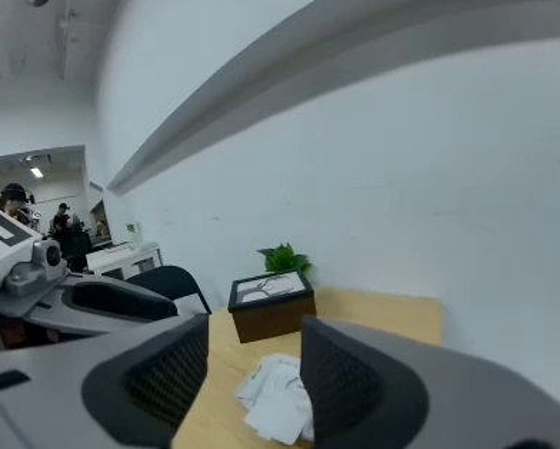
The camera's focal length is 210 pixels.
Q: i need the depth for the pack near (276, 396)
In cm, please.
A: about 31.4 cm
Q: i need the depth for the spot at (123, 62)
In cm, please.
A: about 112.4 cm
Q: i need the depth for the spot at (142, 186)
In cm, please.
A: about 166.8 cm
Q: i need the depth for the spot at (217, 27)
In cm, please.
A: about 53.1 cm
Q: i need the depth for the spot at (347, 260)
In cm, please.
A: about 66.0 cm
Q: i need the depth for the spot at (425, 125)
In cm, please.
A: about 44.5 cm
